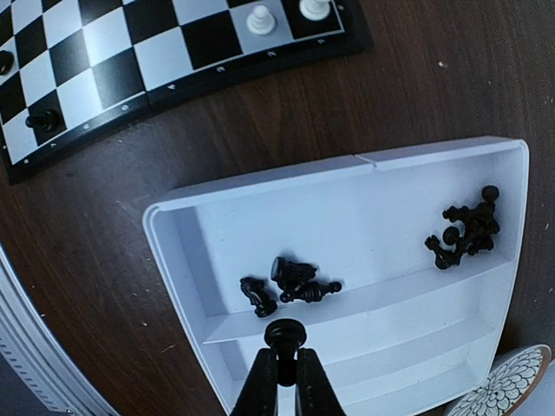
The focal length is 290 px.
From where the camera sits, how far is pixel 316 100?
0.18 meters

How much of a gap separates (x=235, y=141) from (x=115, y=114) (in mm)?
81

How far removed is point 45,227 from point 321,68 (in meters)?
0.25

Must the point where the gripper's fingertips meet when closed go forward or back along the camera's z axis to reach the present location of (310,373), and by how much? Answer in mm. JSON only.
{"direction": "back", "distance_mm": 18}

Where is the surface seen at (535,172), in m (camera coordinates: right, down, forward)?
(0.252, -0.033, 0.216)

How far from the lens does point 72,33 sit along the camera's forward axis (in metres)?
0.14

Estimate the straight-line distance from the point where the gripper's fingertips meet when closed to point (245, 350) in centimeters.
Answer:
15.7

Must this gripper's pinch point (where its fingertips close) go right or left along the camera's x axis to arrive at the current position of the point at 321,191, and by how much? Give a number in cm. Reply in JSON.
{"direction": "right", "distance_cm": 2.5}

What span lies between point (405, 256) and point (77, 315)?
29.2 cm

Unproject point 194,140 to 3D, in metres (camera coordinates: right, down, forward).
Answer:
(-0.057, -0.043, 0.185)

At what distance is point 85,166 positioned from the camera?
7.12 inches

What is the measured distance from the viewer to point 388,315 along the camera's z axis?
23.3 cm

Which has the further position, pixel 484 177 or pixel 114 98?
pixel 484 177

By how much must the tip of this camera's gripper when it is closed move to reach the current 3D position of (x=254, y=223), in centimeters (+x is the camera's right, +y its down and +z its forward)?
(-2.0, -4.3, 10.7)

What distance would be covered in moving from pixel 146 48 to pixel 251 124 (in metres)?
0.09

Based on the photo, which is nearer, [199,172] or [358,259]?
[199,172]

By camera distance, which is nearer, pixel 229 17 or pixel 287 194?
pixel 229 17

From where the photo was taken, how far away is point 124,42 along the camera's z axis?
147 mm

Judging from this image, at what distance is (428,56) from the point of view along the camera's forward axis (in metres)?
0.18

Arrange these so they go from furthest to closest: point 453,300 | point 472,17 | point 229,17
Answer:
point 453,300 > point 472,17 > point 229,17

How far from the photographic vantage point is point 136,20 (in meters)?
0.14

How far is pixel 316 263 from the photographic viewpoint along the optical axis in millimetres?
212

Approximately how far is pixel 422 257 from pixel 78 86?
28.5 centimetres

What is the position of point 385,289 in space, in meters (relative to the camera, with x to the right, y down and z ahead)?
(0.080, 0.064, 0.212)

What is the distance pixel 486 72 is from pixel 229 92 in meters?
0.21

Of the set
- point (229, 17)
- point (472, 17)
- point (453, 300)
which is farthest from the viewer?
point (453, 300)

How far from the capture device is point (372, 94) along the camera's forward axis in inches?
7.32
